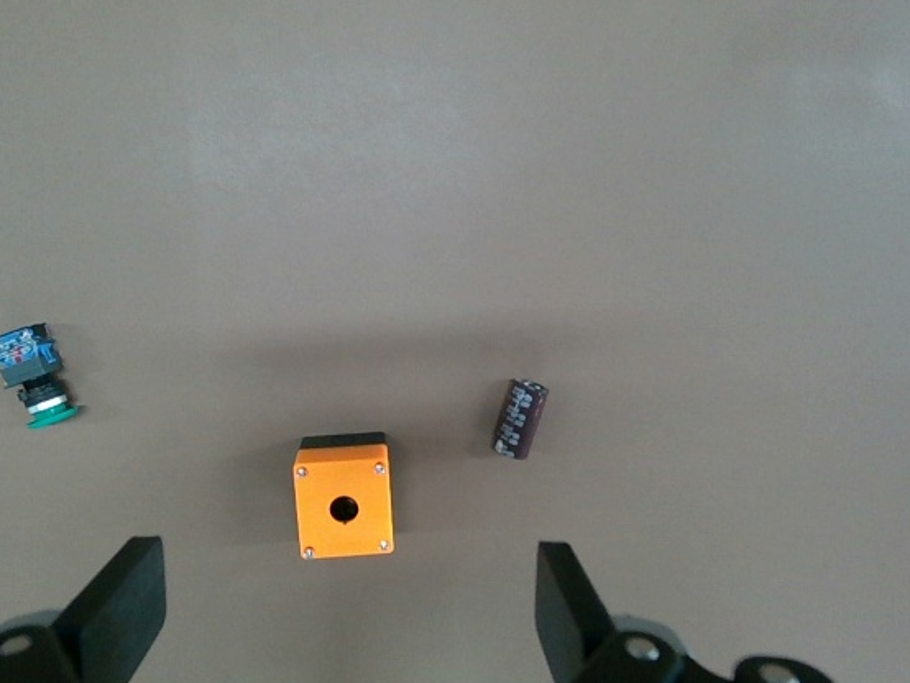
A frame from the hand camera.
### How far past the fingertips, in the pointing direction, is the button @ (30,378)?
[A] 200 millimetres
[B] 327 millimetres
B

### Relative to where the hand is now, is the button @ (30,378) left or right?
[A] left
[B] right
A

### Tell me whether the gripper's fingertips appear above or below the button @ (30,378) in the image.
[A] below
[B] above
A

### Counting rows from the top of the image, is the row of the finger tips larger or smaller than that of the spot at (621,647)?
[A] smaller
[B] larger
A

